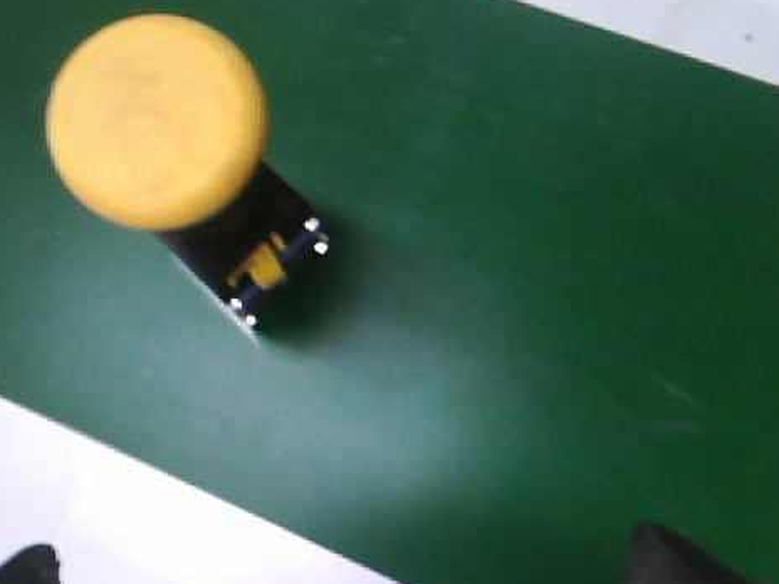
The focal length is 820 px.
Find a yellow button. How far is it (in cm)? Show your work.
Position in the image: (158, 106)
Endpoints: (47, 122), (266, 122)
Apparent span = 266 - 47 = 219 px
Real span: about 3.8 cm
Distance from the camera = focal length * real span / apparent span = 820 * 3.8 / 219 = 14.2 cm
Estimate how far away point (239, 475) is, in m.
0.206
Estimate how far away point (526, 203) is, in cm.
21.0
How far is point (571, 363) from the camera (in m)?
0.203
